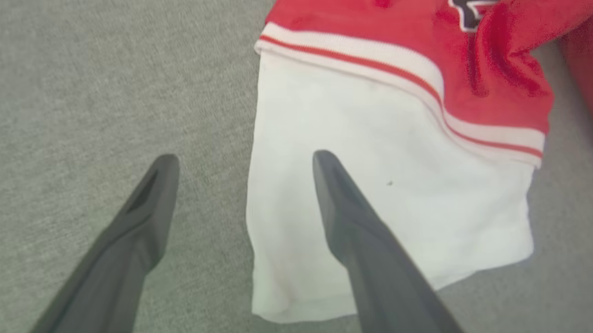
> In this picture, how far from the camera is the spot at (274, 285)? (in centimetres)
About 15.0 centimetres from the camera.
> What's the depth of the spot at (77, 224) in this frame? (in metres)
That's 0.140 metres.
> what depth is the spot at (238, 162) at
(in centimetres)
The camera is 15.9 centimetres from the spot at (238, 162).
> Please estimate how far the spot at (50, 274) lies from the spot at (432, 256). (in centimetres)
~16.4 centimetres
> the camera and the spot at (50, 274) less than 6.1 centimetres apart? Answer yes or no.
No
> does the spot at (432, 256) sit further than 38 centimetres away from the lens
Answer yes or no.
No
